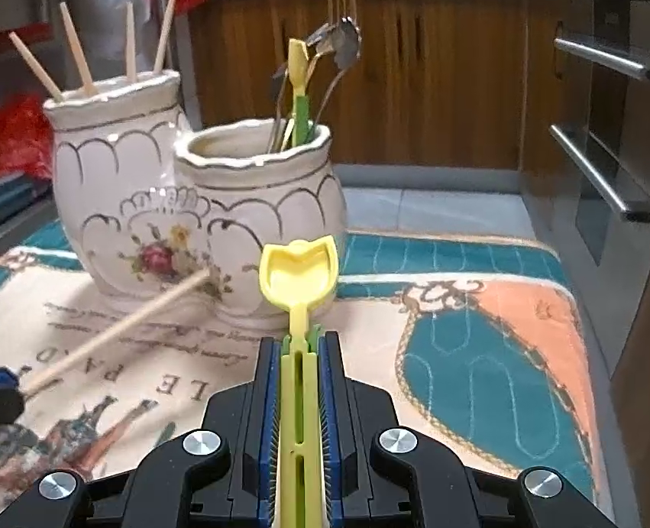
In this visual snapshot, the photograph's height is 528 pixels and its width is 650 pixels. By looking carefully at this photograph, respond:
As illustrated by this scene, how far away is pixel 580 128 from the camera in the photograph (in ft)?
2.94

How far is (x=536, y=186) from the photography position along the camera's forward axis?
4.464ft

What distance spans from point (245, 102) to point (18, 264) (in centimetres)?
147.7

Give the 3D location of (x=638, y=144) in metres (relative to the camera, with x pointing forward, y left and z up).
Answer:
(0.604, -0.498, 0.178)

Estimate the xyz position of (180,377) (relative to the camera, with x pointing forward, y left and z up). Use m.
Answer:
(0.225, 0.072, -0.058)

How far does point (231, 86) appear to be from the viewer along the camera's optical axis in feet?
5.41

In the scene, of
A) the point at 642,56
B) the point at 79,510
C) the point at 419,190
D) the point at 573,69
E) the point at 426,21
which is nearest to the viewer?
the point at 79,510

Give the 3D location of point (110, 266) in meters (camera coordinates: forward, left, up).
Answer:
(0.247, 0.121, -0.002)

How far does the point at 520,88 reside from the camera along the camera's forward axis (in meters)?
1.44

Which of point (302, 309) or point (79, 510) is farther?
point (302, 309)

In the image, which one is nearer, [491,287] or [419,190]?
[491,287]

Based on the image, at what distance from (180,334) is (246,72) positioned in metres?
1.56

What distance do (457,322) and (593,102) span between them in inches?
31.81

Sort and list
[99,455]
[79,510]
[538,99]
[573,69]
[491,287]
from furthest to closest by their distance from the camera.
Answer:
[538,99] → [573,69] → [491,287] → [99,455] → [79,510]

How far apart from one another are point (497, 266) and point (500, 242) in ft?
0.12

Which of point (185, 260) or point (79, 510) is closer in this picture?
point (79, 510)

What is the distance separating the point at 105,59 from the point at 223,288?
1.10 metres

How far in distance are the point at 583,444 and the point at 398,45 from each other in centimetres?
152.5

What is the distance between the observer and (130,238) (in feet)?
0.78

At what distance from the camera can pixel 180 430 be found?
19.4cm

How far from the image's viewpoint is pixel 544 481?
6.9 cm

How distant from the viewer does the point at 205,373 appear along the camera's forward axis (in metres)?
0.23

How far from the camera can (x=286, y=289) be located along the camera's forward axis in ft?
0.47
